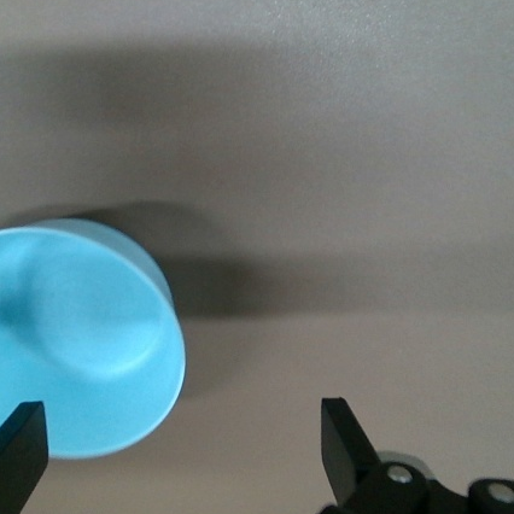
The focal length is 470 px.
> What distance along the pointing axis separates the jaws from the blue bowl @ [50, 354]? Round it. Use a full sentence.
Counting only the direction the gripper points, the blue bowl @ [50, 354] is ahead of the jaw tips by 10 cm.
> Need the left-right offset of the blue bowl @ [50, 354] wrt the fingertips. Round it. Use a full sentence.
For the fingers to line up with the blue bowl @ [50, 354], the hand should shift 8 cm left.
